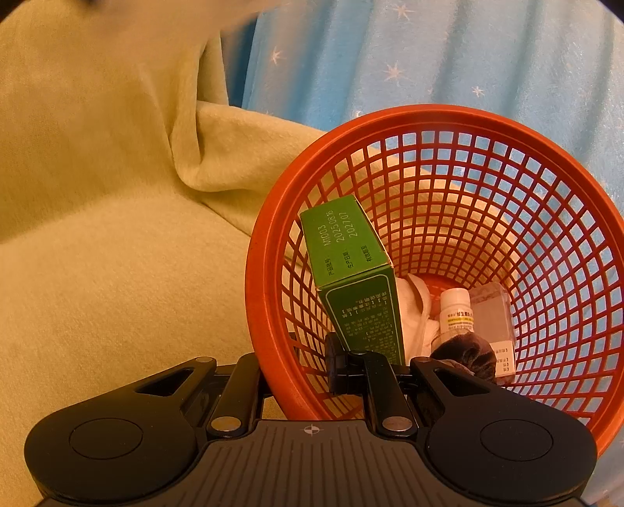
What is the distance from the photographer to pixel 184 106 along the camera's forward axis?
0.36 m

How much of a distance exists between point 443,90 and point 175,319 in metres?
0.46

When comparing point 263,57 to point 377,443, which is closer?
point 377,443

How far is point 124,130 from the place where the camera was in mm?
328

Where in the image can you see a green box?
(351, 281)

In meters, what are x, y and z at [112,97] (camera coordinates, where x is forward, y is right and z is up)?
(0.291, -0.291, 0.215)

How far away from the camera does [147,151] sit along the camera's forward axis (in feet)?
1.18

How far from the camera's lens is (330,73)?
34.1 centimetres

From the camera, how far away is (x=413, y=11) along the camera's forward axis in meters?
0.29

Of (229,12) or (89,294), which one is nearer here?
(89,294)

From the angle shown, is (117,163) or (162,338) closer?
(162,338)

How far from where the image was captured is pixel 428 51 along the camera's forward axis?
321 mm

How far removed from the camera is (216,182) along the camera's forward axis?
322 mm

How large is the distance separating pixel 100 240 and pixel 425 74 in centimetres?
52.8

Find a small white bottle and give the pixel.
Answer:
[456,312]

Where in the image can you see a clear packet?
(493,316)

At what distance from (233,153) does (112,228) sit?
242 mm

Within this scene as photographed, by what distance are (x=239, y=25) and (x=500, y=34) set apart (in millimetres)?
414

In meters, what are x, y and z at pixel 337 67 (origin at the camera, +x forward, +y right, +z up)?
(0.336, 0.025, 0.246)

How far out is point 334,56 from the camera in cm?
32.8
